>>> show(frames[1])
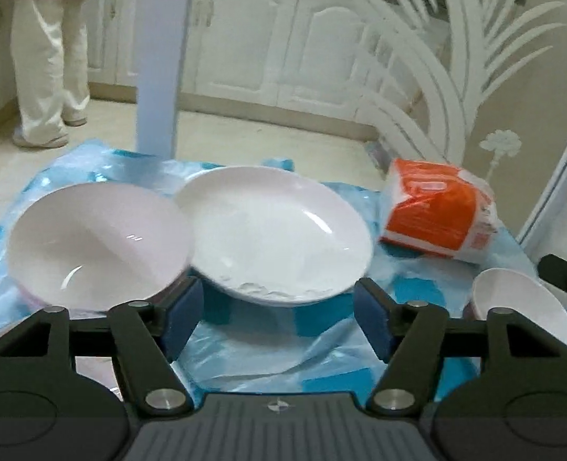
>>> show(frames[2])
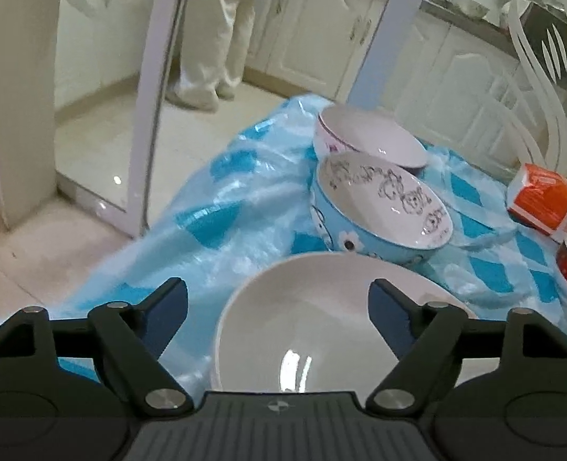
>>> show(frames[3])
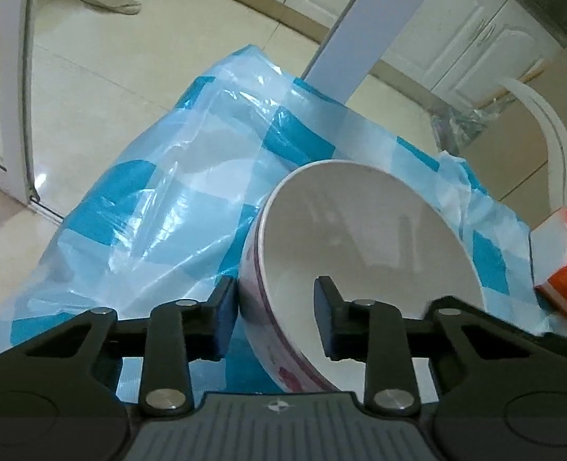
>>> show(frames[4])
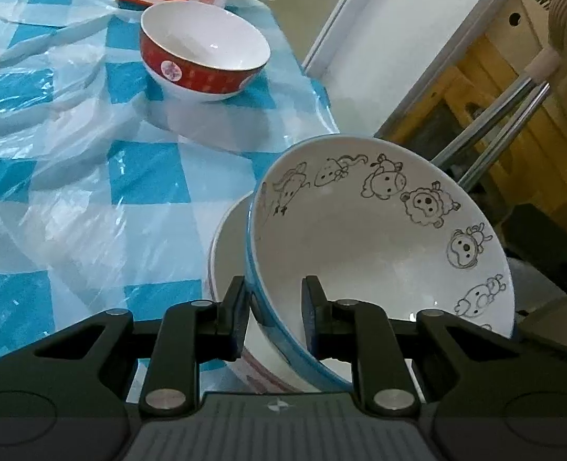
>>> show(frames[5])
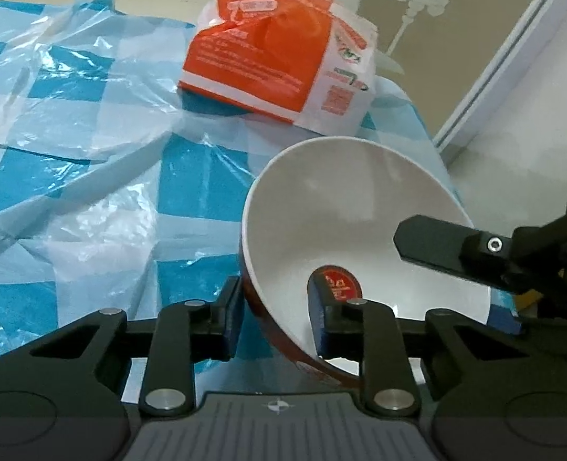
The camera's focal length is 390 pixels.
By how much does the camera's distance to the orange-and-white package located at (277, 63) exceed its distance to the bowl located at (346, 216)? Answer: 1.2 in
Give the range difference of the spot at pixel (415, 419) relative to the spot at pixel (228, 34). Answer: -5.7 in
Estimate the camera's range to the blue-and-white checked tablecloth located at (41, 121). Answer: 6.9 in
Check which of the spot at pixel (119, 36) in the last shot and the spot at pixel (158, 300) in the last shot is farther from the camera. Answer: the spot at pixel (119, 36) in the last shot
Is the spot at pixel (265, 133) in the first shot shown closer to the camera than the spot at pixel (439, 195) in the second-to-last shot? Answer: no
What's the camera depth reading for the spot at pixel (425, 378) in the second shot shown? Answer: 2.6 in
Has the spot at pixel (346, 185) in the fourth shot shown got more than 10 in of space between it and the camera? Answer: no
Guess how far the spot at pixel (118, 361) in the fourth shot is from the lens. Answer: 3.1 in
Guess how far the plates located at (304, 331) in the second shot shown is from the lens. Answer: 8.2 in
